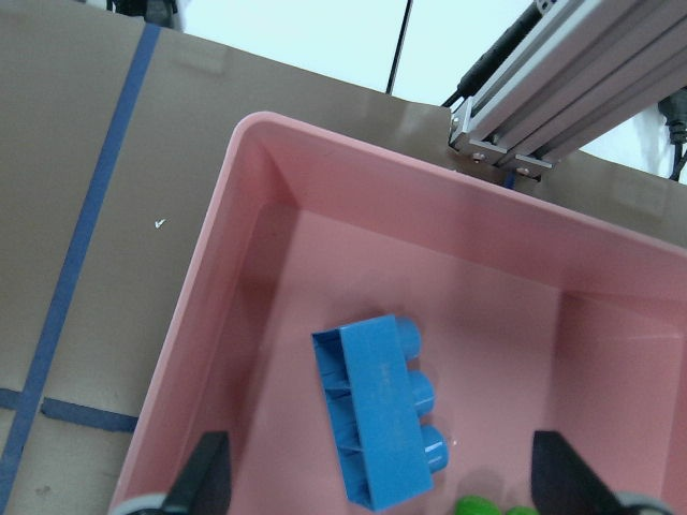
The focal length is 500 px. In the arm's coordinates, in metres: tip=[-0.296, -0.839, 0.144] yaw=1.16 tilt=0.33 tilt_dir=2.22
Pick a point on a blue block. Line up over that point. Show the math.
Blue block: pixel (381, 418)
Where the gripper would land: (333, 398)
Offset right in the image ≈ 0.024 m
Offset up in the image ≈ -0.009 m
Image right, in the arm's axes = (cos(yaw), sin(yaw)) = (cos(1.16), sin(1.16)) = (0.399, 0.917)
Image up, in the arm's axes = (-sin(yaw), cos(yaw)) = (-0.917, 0.399)
Move = offset right * image right + offset up * image up = 0.024 * (0.399, 0.917) + (-0.009) * (-0.917, 0.399) = (0.018, 0.018) m
Target = tip + move = (-0.296, -0.839) + (0.018, 0.018) = (-0.278, -0.821) m
Length of the move = sqrt(0.018^2 + 0.018^2) = 0.025 m
Already lined up (within 0.02 m)? 0.025 >= 0.02, so no
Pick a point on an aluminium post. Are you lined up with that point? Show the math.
Aluminium post: pixel (558, 87)
Where the gripper would land: (333, 398)
Offset right in the image ≈ 0.103 m
Offset up in the image ≈ 0.153 m
Image right, in the arm's axes = (cos(yaw), sin(yaw)) = (cos(1.16), sin(1.16)) = (0.399, 0.917)
Image up, in the arm's axes = (-sin(yaw), cos(yaw)) = (-0.917, 0.399)
Move = offset right * image right + offset up * image up = 0.103 * (0.399, 0.917) + 0.153 * (-0.917, 0.399) = (-0.099, 0.155) m
Target = tip + move = (-0.296, -0.839) + (-0.099, 0.155) = (-0.395, -0.684) m
Length of the move = sqrt((-0.099)^2 + 0.155^2) = 0.184 m
Lined up (within 0.02 m)? 0.184 >= 0.02, so no
